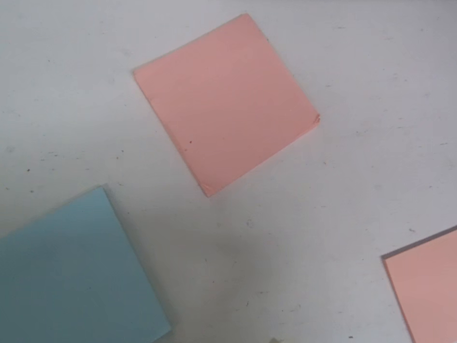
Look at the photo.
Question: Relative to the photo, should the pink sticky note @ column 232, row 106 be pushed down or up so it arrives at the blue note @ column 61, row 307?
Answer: down

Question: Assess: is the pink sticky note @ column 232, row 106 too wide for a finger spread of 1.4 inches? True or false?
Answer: true

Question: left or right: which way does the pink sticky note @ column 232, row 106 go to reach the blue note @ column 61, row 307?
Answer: left

